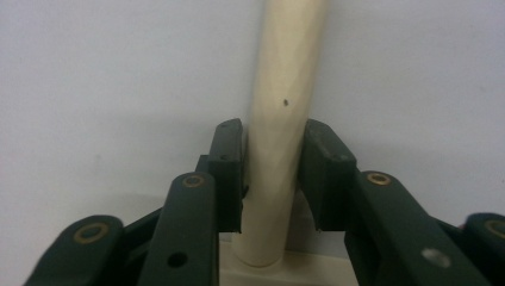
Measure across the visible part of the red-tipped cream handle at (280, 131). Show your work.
Real span ≈ 1.9 cm
Opposite edges: (248, 126), (302, 135)
Span in pixels = √((302 - 248)² + (135 - 126)²) = 55 px
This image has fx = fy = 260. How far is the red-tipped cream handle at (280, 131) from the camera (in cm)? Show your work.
Distance from the camera = focal length × real span / span in pixels = 260 × 1.9 / 55 = 9.0 cm
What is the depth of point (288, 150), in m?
0.087
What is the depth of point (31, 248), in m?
0.111
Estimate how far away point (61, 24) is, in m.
0.109
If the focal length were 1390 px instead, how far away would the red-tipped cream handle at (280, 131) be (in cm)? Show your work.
Distance from the camera = focal length × real span / span in pixels = 1390 × 1.9 / 55 = 48.0 cm
